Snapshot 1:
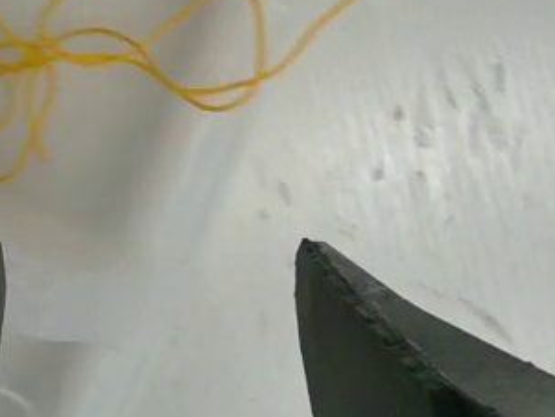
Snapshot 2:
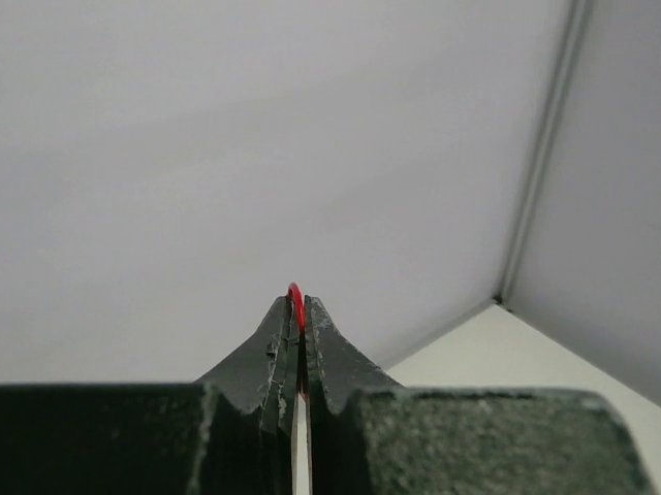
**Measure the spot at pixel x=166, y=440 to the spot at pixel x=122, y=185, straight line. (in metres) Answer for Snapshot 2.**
0.461

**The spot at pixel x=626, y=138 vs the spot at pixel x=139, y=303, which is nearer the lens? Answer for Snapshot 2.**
spot at pixel x=139, y=303

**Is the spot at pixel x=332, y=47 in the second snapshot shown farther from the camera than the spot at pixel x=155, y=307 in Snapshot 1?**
yes

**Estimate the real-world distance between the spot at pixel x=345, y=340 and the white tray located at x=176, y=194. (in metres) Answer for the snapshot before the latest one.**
0.150

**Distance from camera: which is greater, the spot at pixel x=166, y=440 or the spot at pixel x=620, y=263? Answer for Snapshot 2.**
spot at pixel x=620, y=263

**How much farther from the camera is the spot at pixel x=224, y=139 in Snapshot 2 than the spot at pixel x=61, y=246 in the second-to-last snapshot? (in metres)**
0.222

